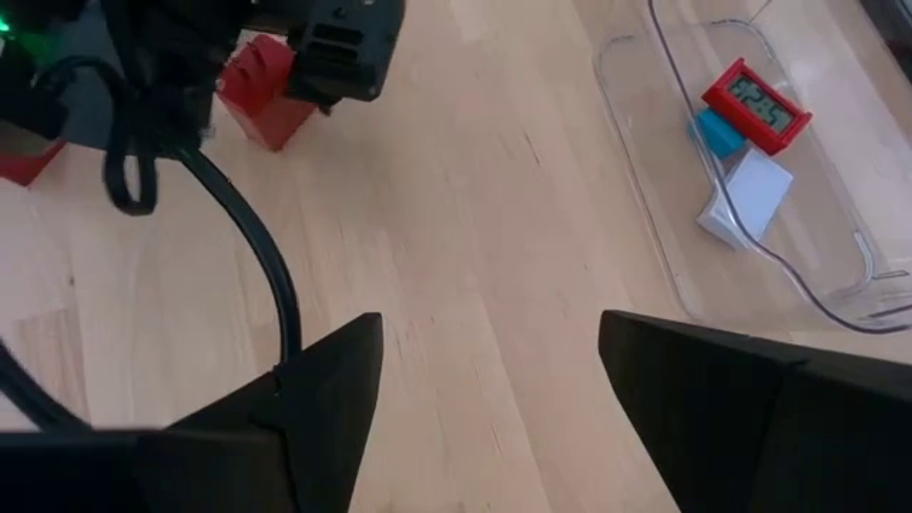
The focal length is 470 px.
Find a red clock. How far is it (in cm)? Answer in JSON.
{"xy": [758, 111], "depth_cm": 30.9}
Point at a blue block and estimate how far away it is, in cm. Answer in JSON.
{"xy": [723, 137], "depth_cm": 32.0}
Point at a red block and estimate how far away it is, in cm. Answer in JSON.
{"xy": [271, 114], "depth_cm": 27.5}
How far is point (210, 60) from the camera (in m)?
0.195
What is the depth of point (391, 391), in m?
0.276
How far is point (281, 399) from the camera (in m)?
0.064
